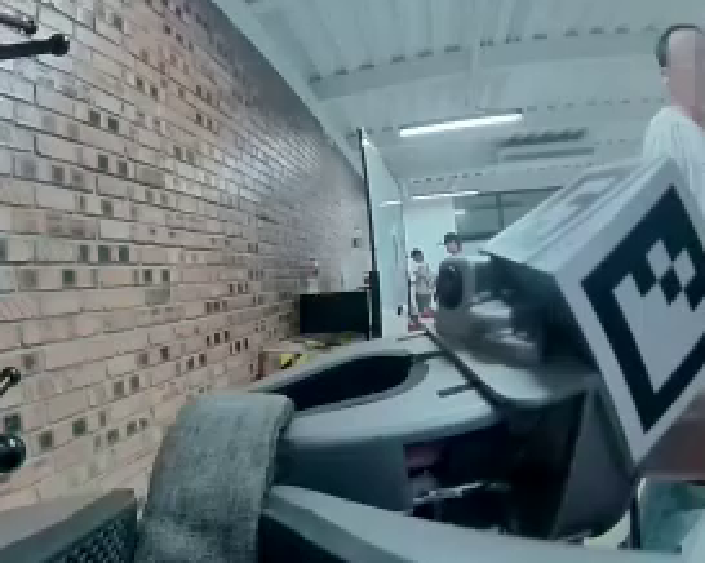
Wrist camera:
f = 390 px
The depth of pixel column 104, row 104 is 84.5 centimetres.
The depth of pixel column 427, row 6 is 272.5 centimetres.
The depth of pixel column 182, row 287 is 117.4 centimetres.
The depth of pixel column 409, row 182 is 397.8 centimetres.
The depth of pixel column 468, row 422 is 11.2 centimetres.
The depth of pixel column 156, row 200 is 105.8 centimetres.
